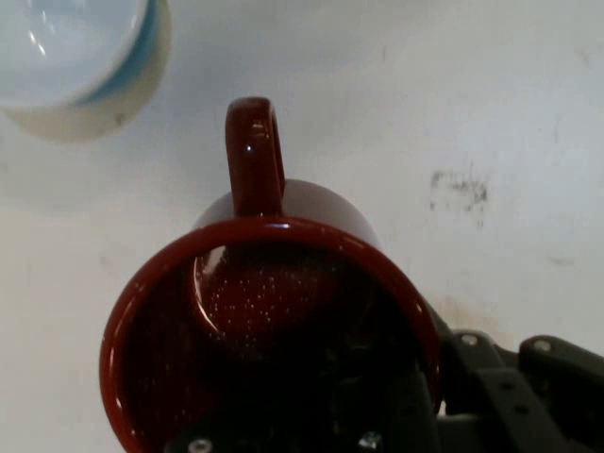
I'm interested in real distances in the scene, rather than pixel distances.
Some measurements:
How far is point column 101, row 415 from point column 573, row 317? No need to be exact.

About 12in apart.

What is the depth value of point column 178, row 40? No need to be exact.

That's 15in.

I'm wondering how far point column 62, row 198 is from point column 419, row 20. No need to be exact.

~10in

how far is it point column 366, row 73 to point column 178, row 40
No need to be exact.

The distance is about 5in.

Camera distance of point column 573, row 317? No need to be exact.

It's about 13in away.

